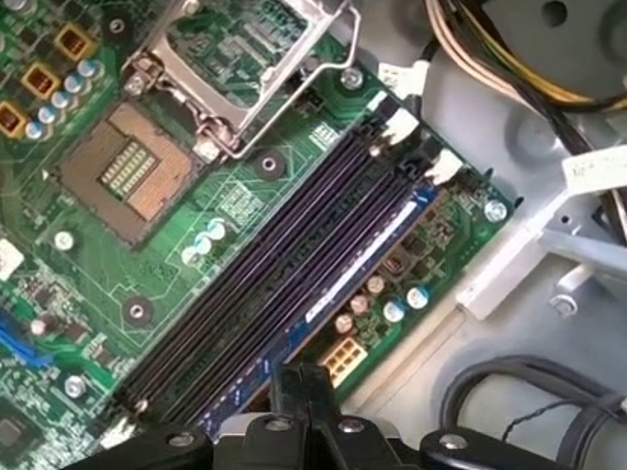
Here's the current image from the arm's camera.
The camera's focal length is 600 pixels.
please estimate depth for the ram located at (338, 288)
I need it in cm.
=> Depth: 20.9 centimetres.
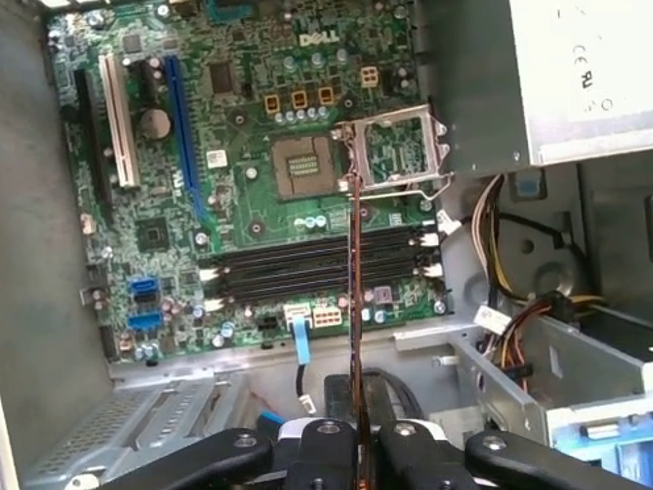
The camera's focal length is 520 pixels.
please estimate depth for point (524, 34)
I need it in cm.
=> Depth: 21.7 centimetres.
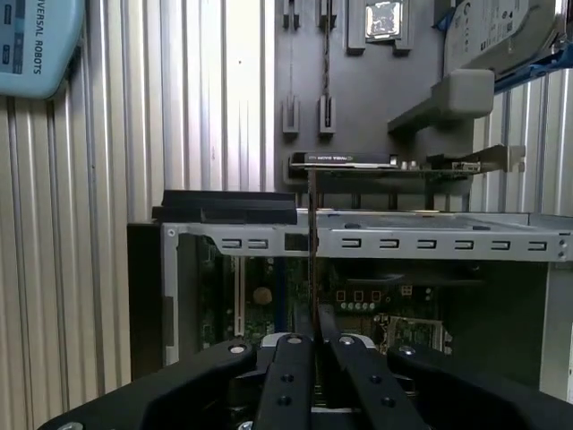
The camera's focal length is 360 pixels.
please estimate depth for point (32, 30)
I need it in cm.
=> Depth: 32.5 centimetres.
